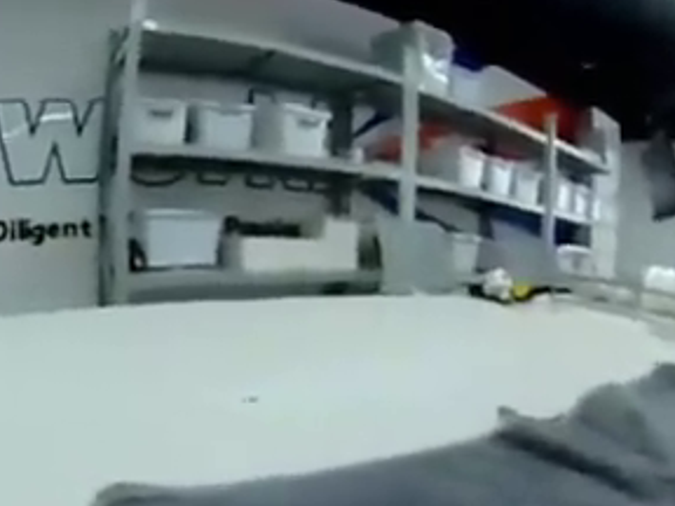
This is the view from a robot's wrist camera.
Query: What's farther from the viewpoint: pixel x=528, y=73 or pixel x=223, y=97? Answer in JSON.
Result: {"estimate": "pixel x=528, y=73"}
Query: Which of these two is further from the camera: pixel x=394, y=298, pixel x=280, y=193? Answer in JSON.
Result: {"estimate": "pixel x=280, y=193"}
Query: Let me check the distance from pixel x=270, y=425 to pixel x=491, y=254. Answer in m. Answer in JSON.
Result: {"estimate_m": 3.22}
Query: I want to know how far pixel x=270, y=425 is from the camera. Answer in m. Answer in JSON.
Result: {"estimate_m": 0.36}
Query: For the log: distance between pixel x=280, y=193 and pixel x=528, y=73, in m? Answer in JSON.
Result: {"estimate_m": 3.04}
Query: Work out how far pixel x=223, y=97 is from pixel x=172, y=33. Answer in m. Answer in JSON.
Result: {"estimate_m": 0.78}
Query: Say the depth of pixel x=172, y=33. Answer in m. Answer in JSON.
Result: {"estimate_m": 2.02}
